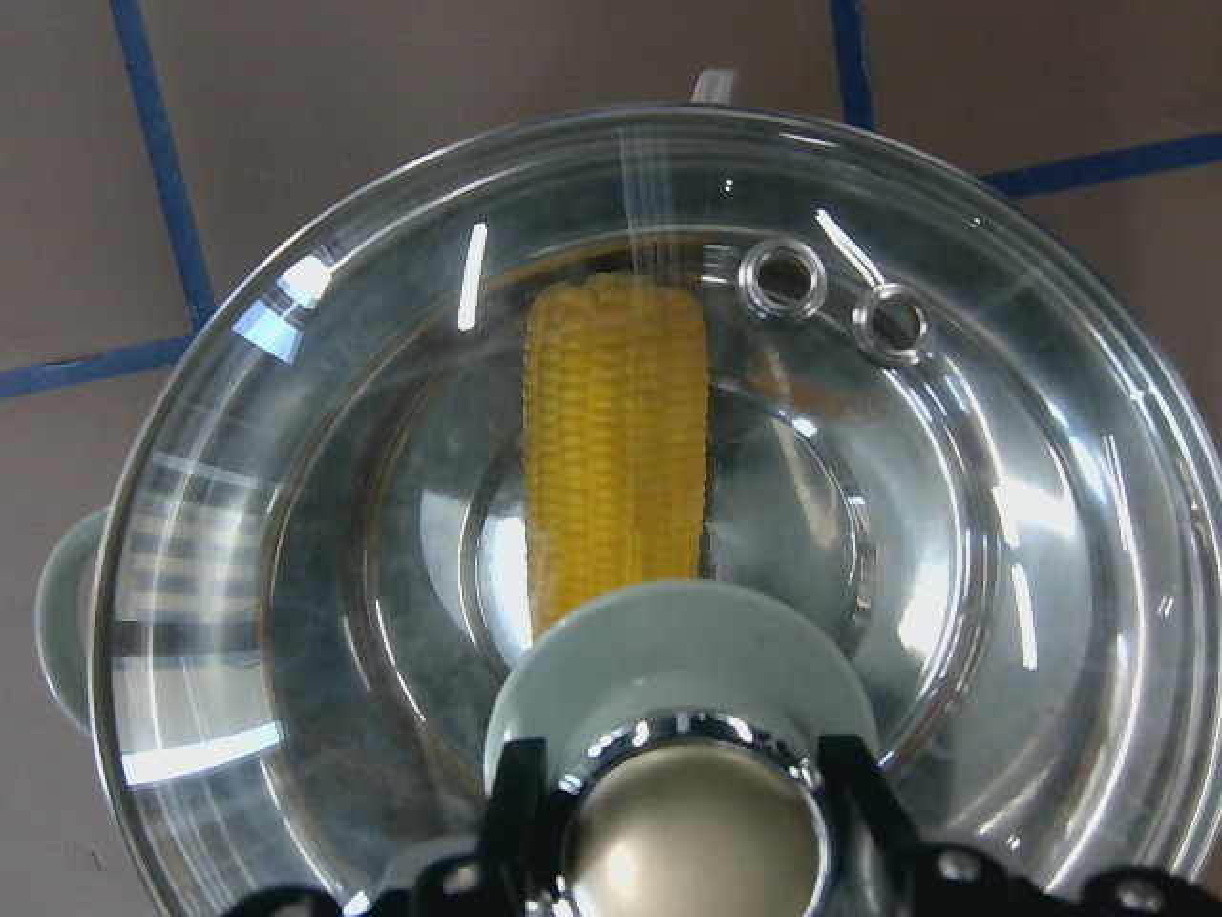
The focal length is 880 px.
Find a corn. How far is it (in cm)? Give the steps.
Location: (617, 352)
Edges: (524, 456), (703, 456)
Size in pixels = 703 - 524 = 179 px
Real size: about 4.9 cm
Depth = focal length * real size / size in pixels = 880 * 4.9 / 179 = 24.1 cm
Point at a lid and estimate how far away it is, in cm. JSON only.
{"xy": [965, 469], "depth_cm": 24.8}
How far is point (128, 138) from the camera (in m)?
0.305
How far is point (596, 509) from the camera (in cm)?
23.2
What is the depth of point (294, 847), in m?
0.214
